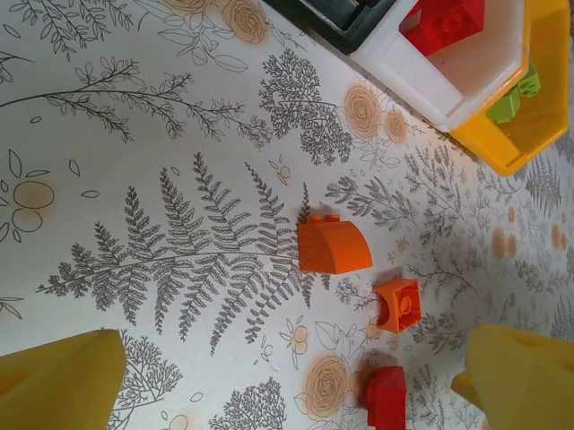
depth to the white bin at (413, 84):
24.2 centimetres
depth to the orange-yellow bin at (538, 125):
33.6 centimetres
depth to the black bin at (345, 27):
20.1 centimetres
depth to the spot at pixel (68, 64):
14.4 centimetres
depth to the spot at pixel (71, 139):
14.4 centimetres
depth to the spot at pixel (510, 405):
7.8 centimetres
